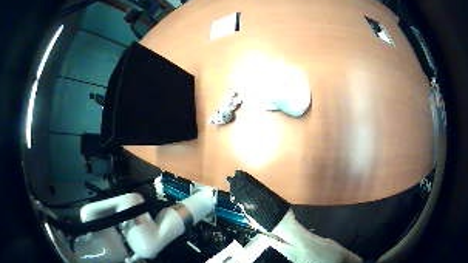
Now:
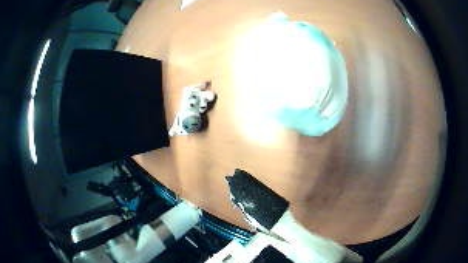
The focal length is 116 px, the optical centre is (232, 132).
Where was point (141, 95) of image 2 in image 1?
[182, 97]
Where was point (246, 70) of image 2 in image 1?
[259, 87]
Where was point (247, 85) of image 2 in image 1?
[260, 95]
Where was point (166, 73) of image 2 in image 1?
[197, 86]
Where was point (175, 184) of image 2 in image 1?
[197, 172]
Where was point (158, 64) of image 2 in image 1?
[192, 78]
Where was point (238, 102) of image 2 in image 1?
[255, 104]
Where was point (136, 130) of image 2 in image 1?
[178, 121]
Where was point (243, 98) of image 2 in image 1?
[258, 102]
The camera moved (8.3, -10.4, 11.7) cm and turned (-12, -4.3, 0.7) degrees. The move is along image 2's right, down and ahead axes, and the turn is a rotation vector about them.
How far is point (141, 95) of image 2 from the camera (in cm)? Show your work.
In image 1: (182, 97)
Lens distortion: too large to triangulate
Depth by eye ≈ 24.3 cm
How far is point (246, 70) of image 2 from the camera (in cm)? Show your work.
In image 1: (259, 87)
Lens distortion: too large to triangulate
Depth by eye ≈ 18.1 cm
